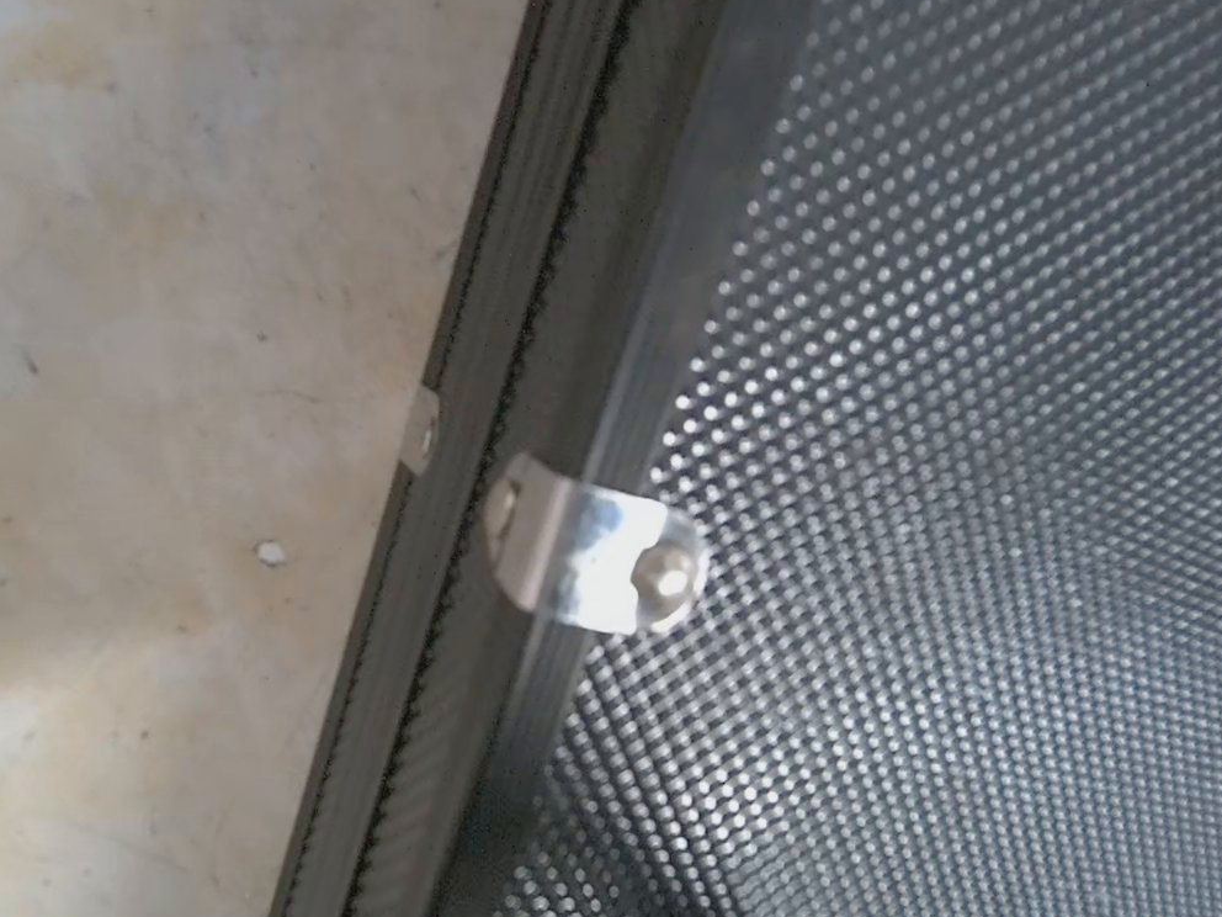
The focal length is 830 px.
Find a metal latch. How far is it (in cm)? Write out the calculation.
Pixel: (599, 555)
Edge pixels: (483, 516), (699, 595)
Size in pixels = √((699 - 483)² + (595 - 516)²) = 230 px
Actual size ≈ 2.0 cm
Depth = focal length × actual size / size in pixels = 830 × 2.0 / 230 = 7.2 cm
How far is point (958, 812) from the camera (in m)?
0.094
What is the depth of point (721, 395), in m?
0.070
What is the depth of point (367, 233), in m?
0.113
